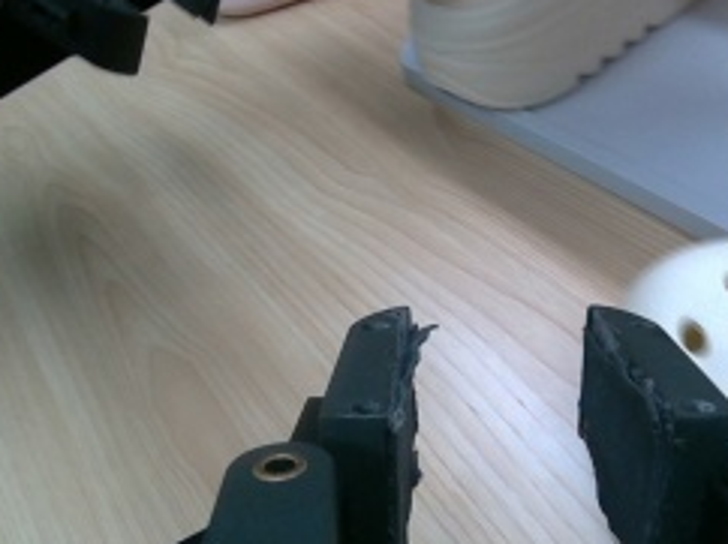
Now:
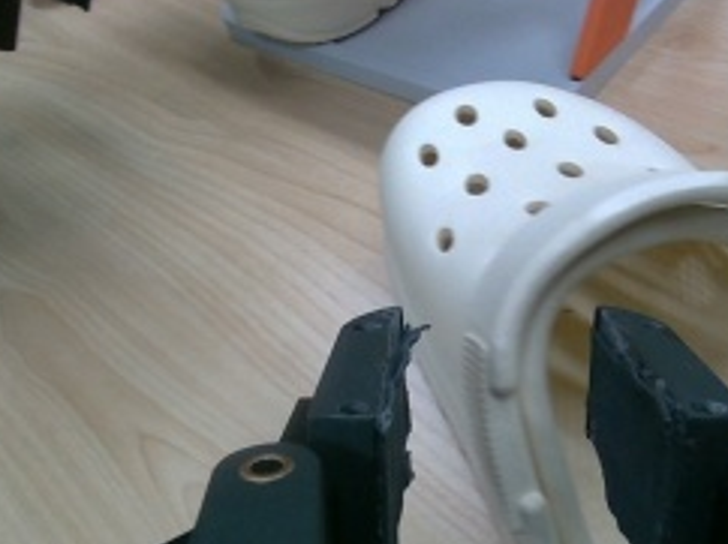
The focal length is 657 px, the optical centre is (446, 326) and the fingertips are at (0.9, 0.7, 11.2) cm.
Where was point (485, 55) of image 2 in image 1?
[709, 152]
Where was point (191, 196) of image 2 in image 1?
[356, 269]
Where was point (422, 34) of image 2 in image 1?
[631, 112]
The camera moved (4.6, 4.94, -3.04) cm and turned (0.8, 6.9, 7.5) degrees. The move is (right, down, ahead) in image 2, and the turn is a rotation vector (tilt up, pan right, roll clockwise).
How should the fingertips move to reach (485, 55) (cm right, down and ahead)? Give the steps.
Same point in image 1: (709, 152)
Lens distortion: small
Without the rotation = (709, 152) rotated by (-0.8, -6.9, -7.5) degrees = (597, 142)
Shift in x = 597 - 485 = 112 px
Pixels from centre = 597 - 446 = 151 px
Depth = (focal length * move right - pixels from centre * move ahead) / shift = (657 * 4.6 - 151 * (-3.04)) / 112 = (3022.2 - (-459.04)) / 112 = 3481.24 / 112 = 31.1 cm
Right of the camera = (x - centre x) * depth / focal length = (485 - 446) * 31.1 / 657 = 1.8 cm
Down from the camera = (y - centre y) * depth / focal length = (55 - 326) * 31.1 / 657 = -12.8 cm
Offset = (right, down, depth) - fingertips = (1.8, -12.8, 31.1) - (0.9, 0.7, 11.2) = (0.9, -13.5, 19.9) cm
Would the fingertips close on that exact spot? no
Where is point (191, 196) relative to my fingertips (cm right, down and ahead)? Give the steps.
Same point in image 1: (356, 269)
Lens distortion: small
Without the rotation = (356, 269) rotated by (-0.8, -6.9, -7.5) degrees = (268, 295)
Shift in y = 295 - 196 = 99 px
Pixels from centre = 295 - 326 = -31 px
Depth = (focal length * move down - pixels from centre * move ahead) / shift = (657 * 4.94 - (-31) * (-3.04)) / 99 = (3245.58 - 94.24) / 99 = 3151.34 / 99 = 31.8 cm
Right of the camera = (x - centre x) * depth / focal length = (191 - 446) * 31.8 / 657 = -12.3 cm
Down from the camera = (y - centre y) * depth / focal length = (196 - 326) * 31.8 / 657 = -6.3 cm
Offset = (right, down, depth) - fingertips = (-12.3, -6.3, 31.8) - (0.9, 0.7, 11.2) = (-13.2, -7.0, 20.6) cm
Would the fingertips close on that exact spot? no
